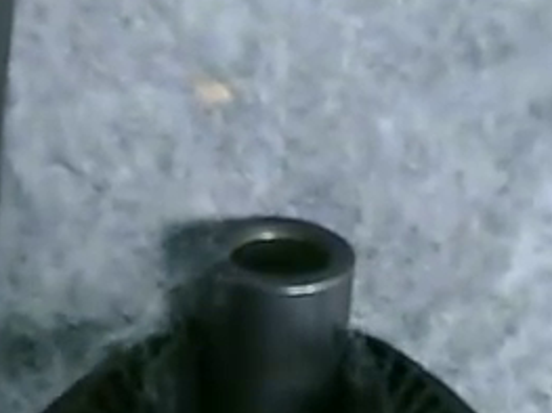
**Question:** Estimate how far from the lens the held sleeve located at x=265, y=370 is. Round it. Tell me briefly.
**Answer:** That's 12 centimetres.

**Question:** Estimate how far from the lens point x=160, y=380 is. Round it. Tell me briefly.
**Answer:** That's 11 centimetres.

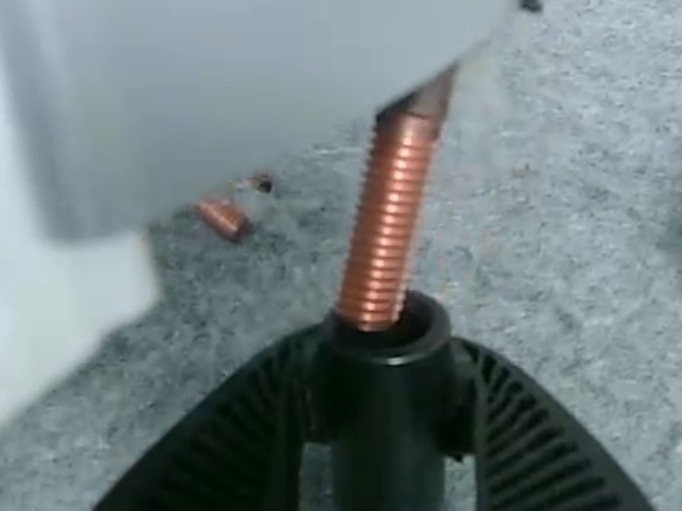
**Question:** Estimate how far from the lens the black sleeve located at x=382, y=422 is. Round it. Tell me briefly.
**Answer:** That's 11 centimetres.

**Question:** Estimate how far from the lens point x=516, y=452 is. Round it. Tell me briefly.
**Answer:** That's 10 centimetres.

